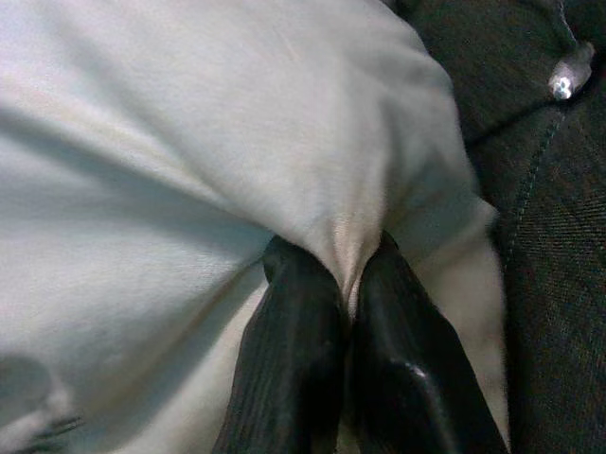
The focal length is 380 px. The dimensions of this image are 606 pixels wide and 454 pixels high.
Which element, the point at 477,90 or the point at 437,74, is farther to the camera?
the point at 477,90

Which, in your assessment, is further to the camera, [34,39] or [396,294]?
[34,39]

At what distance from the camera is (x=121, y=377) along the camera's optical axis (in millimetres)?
86

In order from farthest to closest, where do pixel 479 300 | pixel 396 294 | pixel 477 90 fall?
pixel 477 90
pixel 479 300
pixel 396 294

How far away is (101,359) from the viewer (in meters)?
0.084

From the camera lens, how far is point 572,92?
13.9 cm

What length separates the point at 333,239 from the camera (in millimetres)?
72

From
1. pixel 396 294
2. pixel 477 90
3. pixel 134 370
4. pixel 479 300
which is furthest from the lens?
pixel 477 90

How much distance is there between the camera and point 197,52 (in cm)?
8.9

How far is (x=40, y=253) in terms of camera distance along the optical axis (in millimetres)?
87

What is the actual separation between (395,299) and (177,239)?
53 mm

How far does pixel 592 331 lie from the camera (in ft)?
0.385

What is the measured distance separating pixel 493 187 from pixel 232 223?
126 mm

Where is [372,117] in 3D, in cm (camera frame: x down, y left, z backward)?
(-2.5, -1.6, -9.0)

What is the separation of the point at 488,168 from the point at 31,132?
6.64 inches

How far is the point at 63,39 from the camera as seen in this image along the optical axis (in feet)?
0.304

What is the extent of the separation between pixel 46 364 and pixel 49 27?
0.078 meters

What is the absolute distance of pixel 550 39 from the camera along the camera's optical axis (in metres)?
0.154

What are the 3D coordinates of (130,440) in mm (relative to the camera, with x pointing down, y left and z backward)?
(49, 40, -88)

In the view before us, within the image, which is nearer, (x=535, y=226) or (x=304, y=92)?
(x=304, y=92)

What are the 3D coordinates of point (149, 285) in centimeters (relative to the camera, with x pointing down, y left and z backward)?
(1.4, 3.5, -8.7)

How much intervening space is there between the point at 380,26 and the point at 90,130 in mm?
94

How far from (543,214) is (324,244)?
10.3cm
